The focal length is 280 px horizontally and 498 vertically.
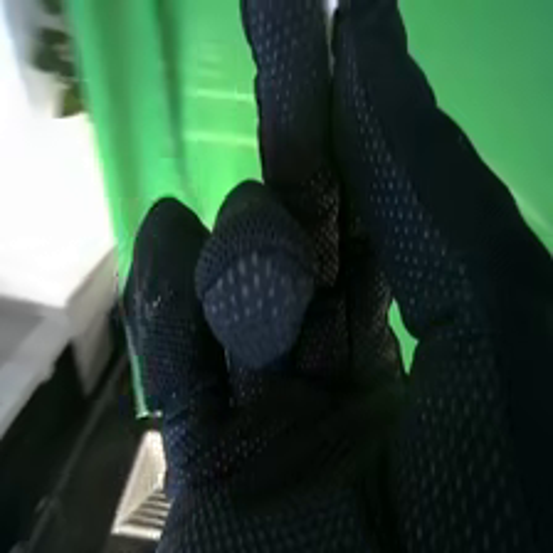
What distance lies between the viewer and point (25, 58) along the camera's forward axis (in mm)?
2304

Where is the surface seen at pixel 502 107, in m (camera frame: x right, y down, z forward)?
(0.491, -0.206, 0.608)

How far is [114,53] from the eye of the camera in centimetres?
73.5

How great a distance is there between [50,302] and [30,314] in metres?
0.246

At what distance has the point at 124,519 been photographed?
6.262ft

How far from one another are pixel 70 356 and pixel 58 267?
0.543 metres

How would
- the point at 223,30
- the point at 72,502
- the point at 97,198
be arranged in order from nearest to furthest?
the point at 223,30
the point at 72,502
the point at 97,198

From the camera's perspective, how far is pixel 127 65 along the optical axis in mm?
741

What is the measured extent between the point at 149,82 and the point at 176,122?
0.291 feet

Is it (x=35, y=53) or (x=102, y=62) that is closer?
(x=102, y=62)

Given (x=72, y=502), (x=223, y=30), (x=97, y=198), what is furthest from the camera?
(x=97, y=198)

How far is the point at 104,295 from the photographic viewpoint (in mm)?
3337

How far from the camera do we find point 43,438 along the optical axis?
2.577 meters

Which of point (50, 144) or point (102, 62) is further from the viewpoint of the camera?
point (50, 144)

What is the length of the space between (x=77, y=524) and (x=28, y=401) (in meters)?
0.880

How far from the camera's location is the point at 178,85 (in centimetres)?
73.9

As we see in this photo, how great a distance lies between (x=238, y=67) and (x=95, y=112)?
0.430 metres

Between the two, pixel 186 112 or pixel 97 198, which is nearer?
pixel 186 112

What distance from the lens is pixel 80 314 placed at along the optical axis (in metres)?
3.000

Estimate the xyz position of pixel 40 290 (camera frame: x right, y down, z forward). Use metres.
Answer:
(-2.413, 0.091, 2.796)

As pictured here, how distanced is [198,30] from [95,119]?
35.3cm

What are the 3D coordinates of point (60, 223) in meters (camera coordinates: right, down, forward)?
(-2.177, -0.284, 2.750)

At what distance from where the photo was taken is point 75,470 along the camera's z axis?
2.351m
